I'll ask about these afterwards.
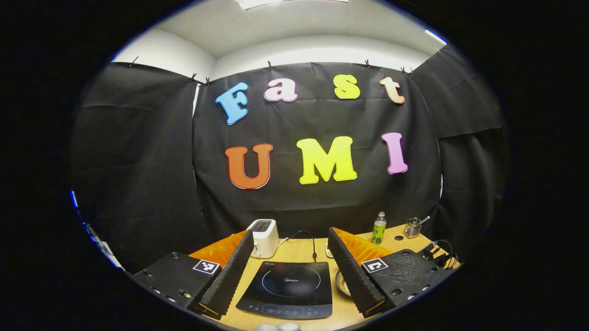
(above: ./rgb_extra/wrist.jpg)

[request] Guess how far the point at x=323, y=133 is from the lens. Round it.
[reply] I'd estimate 80 centimeters.
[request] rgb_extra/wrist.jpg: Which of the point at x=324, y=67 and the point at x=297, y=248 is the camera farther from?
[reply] That would be the point at x=324, y=67.
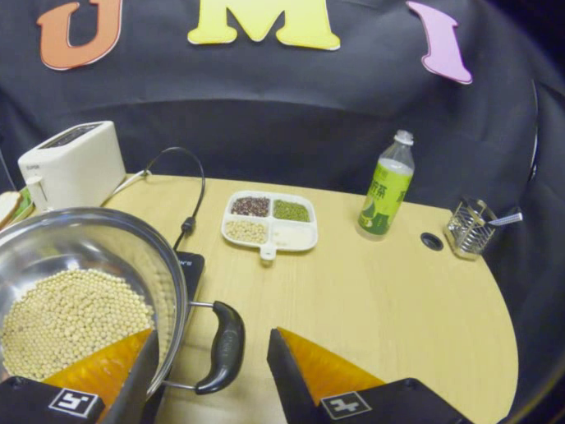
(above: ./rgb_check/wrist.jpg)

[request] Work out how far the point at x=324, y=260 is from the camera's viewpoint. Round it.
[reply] It's 41 centimeters away.
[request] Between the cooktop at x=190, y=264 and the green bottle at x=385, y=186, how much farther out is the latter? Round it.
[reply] The green bottle at x=385, y=186 is farther by 12 centimeters.
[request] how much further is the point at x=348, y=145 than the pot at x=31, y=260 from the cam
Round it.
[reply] Estimated 48 centimeters.
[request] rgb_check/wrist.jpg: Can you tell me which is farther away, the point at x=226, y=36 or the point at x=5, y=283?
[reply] It's the point at x=226, y=36.
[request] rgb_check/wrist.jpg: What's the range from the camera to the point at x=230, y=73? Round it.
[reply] The depth is 54 centimeters.
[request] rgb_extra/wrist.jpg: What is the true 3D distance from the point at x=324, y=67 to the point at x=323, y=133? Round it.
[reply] The distance is about 56 centimeters.
